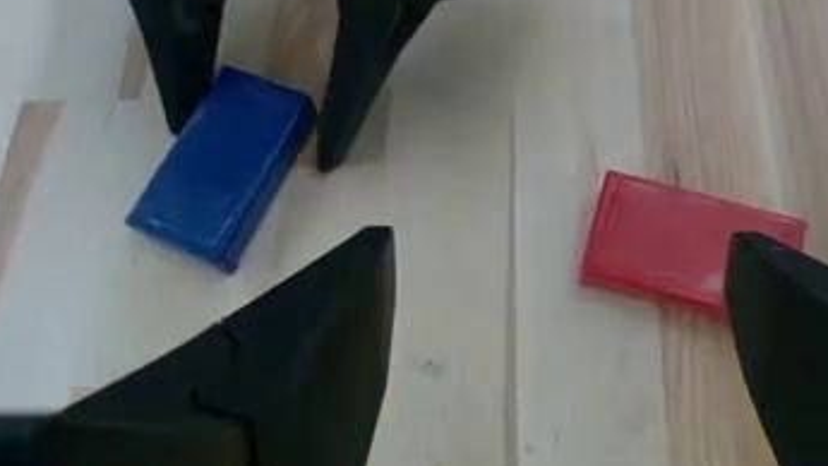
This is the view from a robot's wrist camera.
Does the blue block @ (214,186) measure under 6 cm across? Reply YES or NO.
YES.
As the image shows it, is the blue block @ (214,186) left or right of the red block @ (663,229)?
Left.
